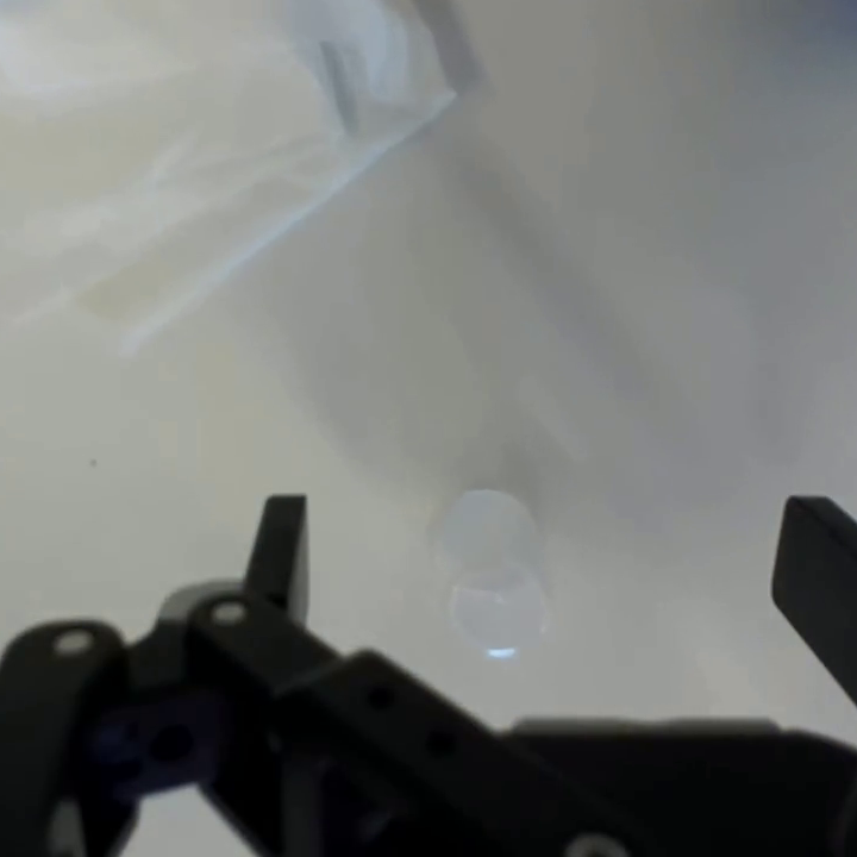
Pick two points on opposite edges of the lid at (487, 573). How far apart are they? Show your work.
Physical size ≈ 2.1 cm
Opposite edges: (448, 578), (539, 568)
Apparent size = √((539 − 448)² + (578 − 568)²) = 92 px
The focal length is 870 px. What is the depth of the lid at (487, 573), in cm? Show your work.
Distance = focal length × physical size ÷ apparent size = 870 × 2.1 ÷ 92 = 19.9 cm
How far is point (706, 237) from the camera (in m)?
0.179
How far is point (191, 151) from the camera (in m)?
0.172
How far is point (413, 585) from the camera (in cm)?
20.0
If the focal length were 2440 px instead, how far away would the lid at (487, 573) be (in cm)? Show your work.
Distance = focal length × physical size ÷ apparent size = 2440 × 2.1 ÷ 92 = 55.7 cm
